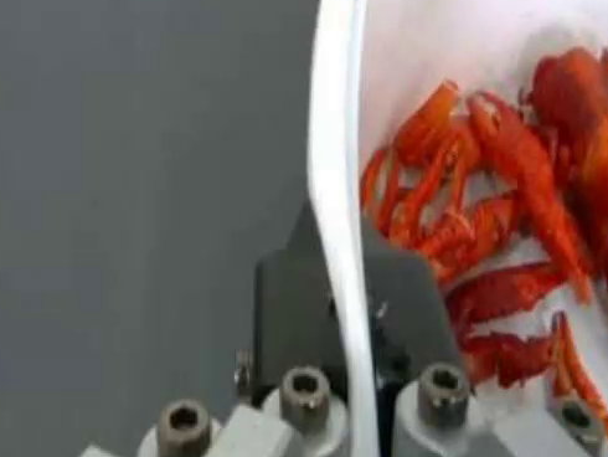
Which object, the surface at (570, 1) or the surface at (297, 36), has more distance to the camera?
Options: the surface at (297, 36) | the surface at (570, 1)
the surface at (297, 36)
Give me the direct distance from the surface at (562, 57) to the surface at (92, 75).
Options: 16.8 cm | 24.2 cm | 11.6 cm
16.8 cm
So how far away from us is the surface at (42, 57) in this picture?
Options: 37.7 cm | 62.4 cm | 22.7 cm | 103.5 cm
22.7 cm
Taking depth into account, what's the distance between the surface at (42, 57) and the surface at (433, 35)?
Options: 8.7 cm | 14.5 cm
14.5 cm
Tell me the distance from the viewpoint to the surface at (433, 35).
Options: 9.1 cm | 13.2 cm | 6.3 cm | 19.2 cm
19.2 cm
